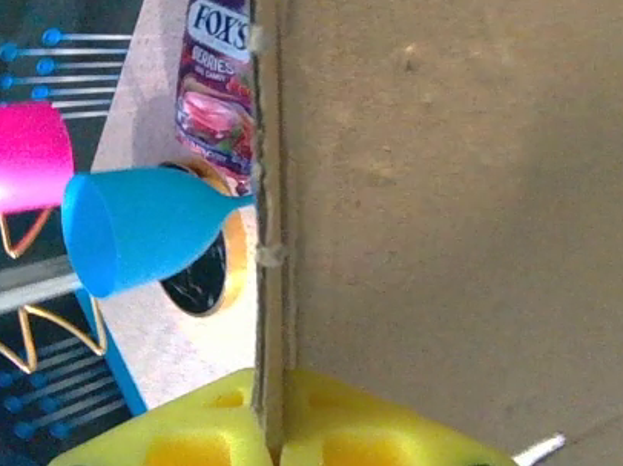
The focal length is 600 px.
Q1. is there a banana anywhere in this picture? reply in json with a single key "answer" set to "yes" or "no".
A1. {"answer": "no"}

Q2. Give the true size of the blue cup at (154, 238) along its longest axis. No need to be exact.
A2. 11 cm

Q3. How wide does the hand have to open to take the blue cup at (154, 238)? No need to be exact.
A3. 7 cm

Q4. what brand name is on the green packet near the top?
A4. the packet is purple, and says fox's

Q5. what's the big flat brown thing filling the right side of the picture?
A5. a piece of cardboard

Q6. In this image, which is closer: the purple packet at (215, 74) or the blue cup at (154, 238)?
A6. The blue cup

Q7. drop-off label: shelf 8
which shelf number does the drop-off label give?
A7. the drop-off label says shelf 8.

